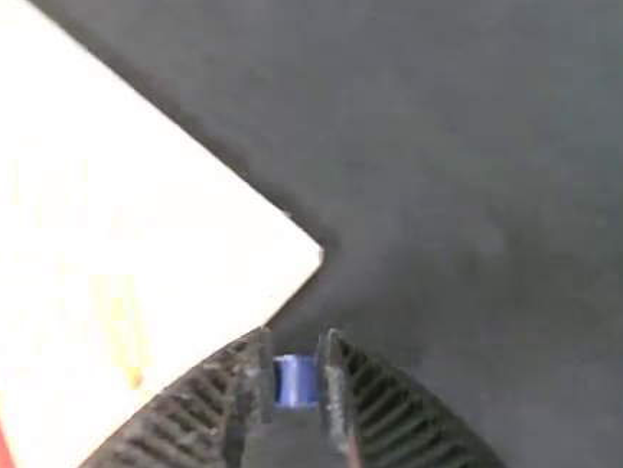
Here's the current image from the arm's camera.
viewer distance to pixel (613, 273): 16 cm
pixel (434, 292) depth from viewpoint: 16 cm
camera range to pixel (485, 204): 15 cm
